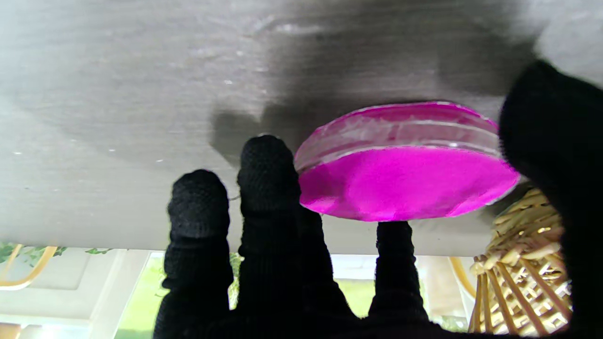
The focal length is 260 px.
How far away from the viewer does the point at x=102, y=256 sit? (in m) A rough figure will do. About 0.46 meters from the camera.
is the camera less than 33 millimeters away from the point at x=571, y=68 no
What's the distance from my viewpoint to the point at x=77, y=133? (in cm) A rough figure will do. Close to 10 centimeters.
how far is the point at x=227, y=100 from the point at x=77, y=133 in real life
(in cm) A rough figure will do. My estimate is 7 centimeters.
